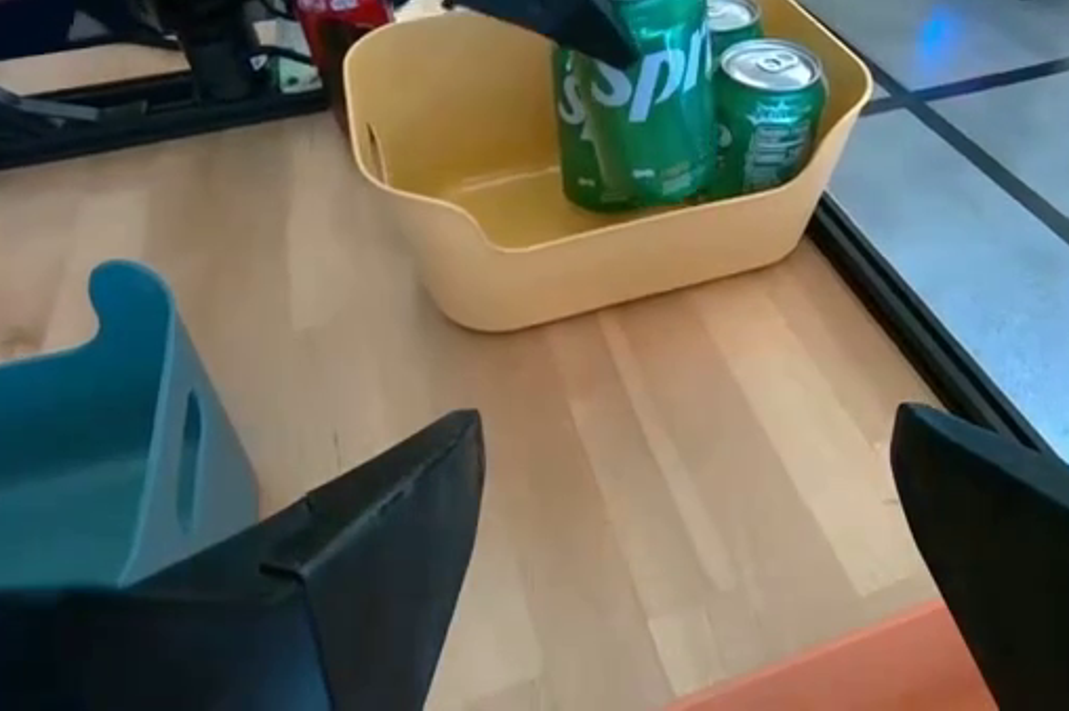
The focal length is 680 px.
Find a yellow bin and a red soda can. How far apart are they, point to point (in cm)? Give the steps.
Yellow bin: pixel (529, 259), depth ≈ 34.7 cm
Red soda can: pixel (341, 7), depth ≈ 48.4 cm
Gap across the image ≈ 24.9 cm
Depth gap = 48.4 − 34.7 = 13.7 cm
Distance = √(gap across the image² + depth gap²) = √(24.9² + 13.7²) = 28.4 cm
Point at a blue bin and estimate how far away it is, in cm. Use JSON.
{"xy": [104, 468], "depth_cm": 34.3}
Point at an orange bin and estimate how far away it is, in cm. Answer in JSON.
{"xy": [897, 667], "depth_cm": 20.3}
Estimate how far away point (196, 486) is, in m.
0.253
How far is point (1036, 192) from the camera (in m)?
1.792
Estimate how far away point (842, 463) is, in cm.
34.5
